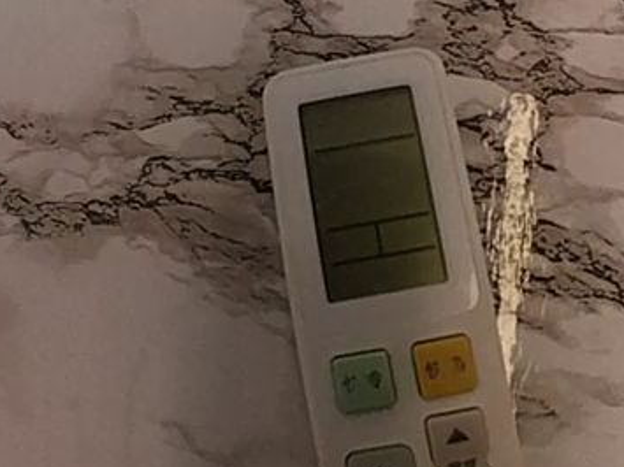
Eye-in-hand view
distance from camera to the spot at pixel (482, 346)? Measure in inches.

About 3.9 in

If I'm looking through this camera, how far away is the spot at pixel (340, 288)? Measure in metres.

About 0.103 m

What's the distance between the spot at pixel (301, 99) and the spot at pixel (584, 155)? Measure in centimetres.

About 6.2 cm

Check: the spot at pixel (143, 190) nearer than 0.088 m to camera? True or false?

False

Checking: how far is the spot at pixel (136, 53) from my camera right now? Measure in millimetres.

About 141 mm

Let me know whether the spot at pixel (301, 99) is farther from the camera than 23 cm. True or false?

False

